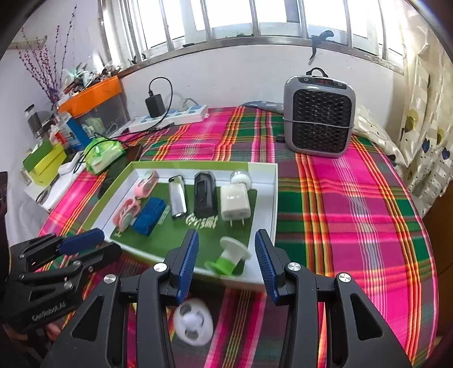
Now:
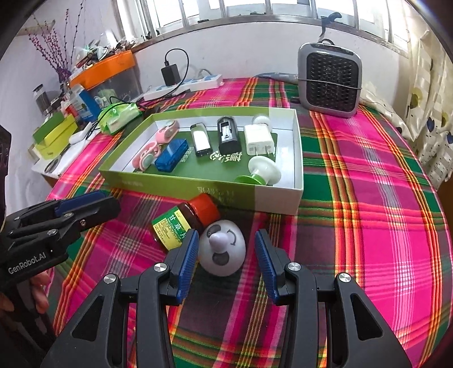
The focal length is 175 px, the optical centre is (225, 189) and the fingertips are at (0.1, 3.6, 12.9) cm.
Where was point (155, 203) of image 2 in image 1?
[136, 267]
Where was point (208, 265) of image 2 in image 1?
[182, 337]
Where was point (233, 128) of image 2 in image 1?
[209, 189]
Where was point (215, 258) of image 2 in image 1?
[187, 334]
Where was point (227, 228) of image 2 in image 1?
[196, 309]
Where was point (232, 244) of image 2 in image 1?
[200, 325]
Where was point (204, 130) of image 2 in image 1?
[182, 184]
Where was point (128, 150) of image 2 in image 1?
[109, 204]
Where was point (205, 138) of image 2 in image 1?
[182, 196]
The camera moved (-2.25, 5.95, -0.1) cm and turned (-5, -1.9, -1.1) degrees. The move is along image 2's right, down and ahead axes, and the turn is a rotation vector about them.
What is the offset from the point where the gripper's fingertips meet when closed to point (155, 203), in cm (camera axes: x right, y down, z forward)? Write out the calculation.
Same point in image 1: (136, 267)
Lens distortion: too large to triangulate
Estimated depth ≈ 18.1 cm
Right of the camera ≈ -7.7 cm
Down from the camera ≈ 1.5 cm
Offset = (right, down, depth) - fingertips = (-7.7, 1.5, 18.1) - (0.1, 3.6, 12.9) = (-7.8, -2.1, 5.2) cm
Between the fingers? no
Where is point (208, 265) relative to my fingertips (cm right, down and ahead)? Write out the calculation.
Same point in image 1: (182, 337)
Lens distortion: too large to triangulate
Estimated depth ≈ 11.8 cm
Right of the camera ≈ -1.2 cm
Down from the camera ≈ 5.5 cm
Offset = (right, down, depth) - fingertips = (-1.2, 5.5, 11.8) - (0.1, 3.6, 12.9) = (-1.3, 1.9, -1.1) cm
Between the fingers? maybe
